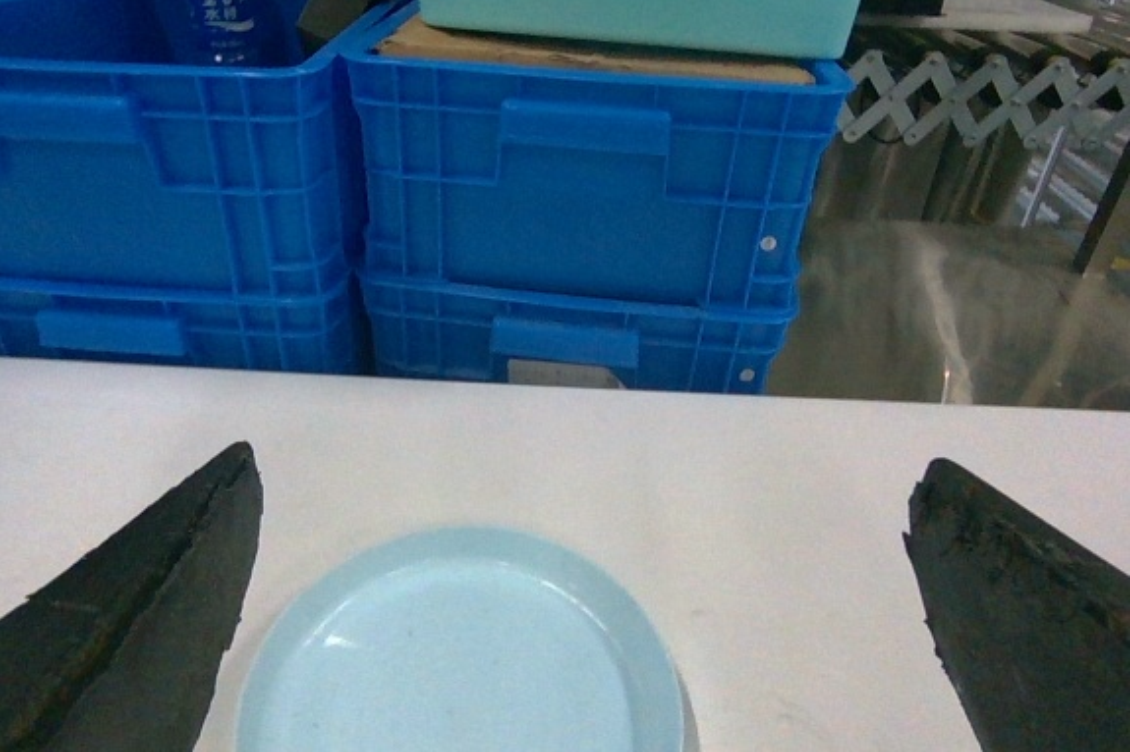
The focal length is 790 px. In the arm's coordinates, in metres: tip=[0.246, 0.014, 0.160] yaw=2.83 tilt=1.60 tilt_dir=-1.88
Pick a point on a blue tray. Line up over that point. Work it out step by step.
Blue tray: pixel (462, 656)
Going straight down, the gripper lands: below the image
Gap right in the image ≈ -0.033 m
Gap up in the image ≈ 0.158 m
Image right, in the arm's axes = (cos(yaw), sin(yaw)) = (cos(2.83), sin(2.83)) = (-0.952, 0.307)
Image up, in the arm's axes = (-sin(yaw), cos(yaw)) = (-0.307, -0.952)
Move = gap right × image right + gap up × image up = -0.033 × (-0.952, 0.307) + 0.158 × (-0.307, -0.952) = (-0.017, -0.161) m
Goal = tip + move = (0.246, 0.014) + (-0.017, -0.161) = (0.229, -0.147) m
Distance to move = √((-0.017)² + (-0.161)²) = 0.162 m
Lined up to begin with (within 0.02 m)? 0.162 ≥ 0.02, so no
